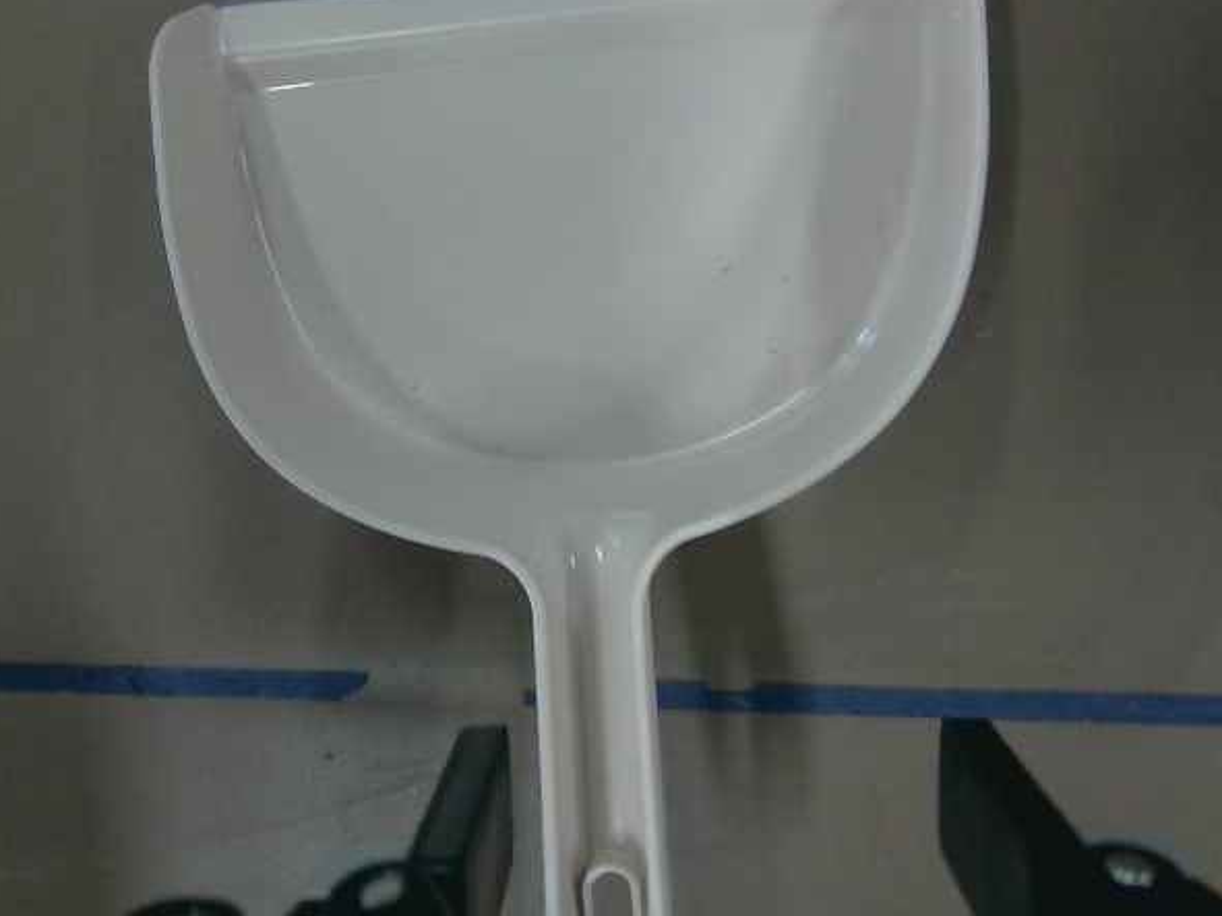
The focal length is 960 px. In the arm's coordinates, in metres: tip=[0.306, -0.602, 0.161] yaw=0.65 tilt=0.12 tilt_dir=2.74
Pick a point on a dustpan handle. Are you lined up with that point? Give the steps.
Dustpan handle: pixel (600, 786)
Where the gripper would land: (715, 591)
Error right in the image ≈ -0.030 m
Error up in the image ≈ -0.036 m
Image right, in the arm's axes = (cos(yaw), sin(yaw)) = (cos(0.65), sin(0.65)) = (0.796, 0.605)
Image up, in the arm's axes = (-sin(yaw), cos(yaw)) = (-0.605, 0.796)
Move = error right * image right + error up * image up = -0.030 * (0.796, 0.605) + (-0.036) * (-0.605, 0.796) = (-0.002, -0.047) m
Target = tip + move = (0.306, -0.602) + (-0.002, -0.047) = (0.304, -0.649) m
Distance to move = sqrt((-0.002)^2 + (-0.047)^2) = 0.047 m
Lined up (within 0.02 m)? 0.047 >= 0.02, so no
